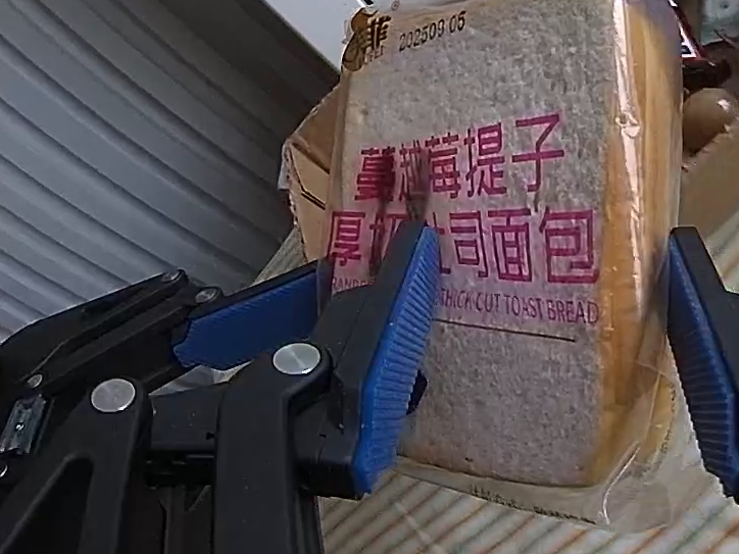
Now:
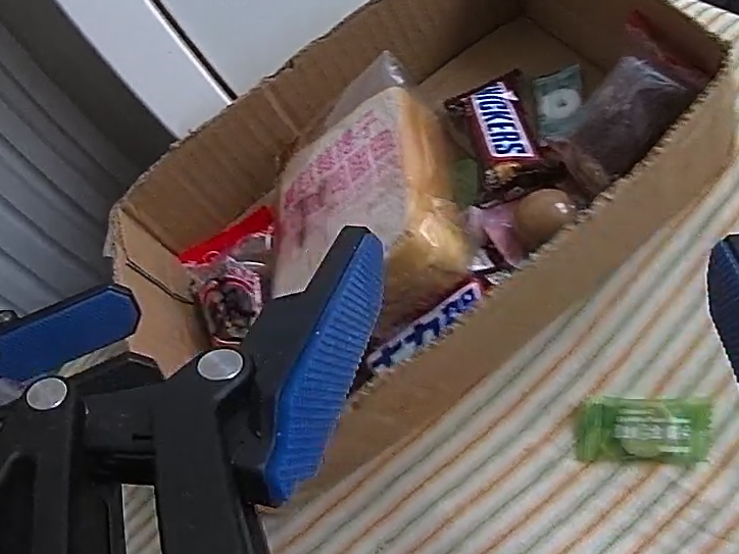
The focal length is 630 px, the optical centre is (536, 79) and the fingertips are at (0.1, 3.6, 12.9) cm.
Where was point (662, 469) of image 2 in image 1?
out of view
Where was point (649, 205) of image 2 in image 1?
out of view
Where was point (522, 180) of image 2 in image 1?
[688, 80]
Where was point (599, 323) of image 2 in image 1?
out of view
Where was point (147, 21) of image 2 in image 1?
out of view
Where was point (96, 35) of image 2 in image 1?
out of view
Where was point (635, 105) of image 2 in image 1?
out of view
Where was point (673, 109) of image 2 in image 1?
out of view
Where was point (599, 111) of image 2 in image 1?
out of view
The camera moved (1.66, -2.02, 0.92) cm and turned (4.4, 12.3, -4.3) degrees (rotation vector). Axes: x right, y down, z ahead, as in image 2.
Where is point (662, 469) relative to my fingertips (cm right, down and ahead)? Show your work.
Same point in image 1: out of view, so can't triangulate
Depth by eye ≈ 17.8 cm
Right of the camera ≈ 4.2 cm
Down from the camera ≈ 13.0 cm
Offset = (right, down, depth) - fingertips = (4.2, 13.0, 17.8) - (0.1, 3.6, 12.9) = (4.1, 9.4, 4.9) cm
Is that point where the fingertips would close? no
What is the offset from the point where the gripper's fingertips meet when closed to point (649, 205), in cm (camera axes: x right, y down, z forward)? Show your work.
Same point in image 1: out of view, so can't triangulate
Depth by eye ≈ 21.6 cm
Right of the camera = (x - centre x) · depth / focal length = (649 - 536) · 21.6 / 630 = 3.9 cm
Down from the camera = (y - centre y) · depth / focal length = (205 - 79) · 21.6 / 630 = 4.3 cm
Offset = (right, down, depth) - fingertips = (3.9, 4.3, 21.6) - (0.1, 3.6, 12.9) = (3.8, 0.7, 8.7) cm
Is that point where the fingertips would close? no
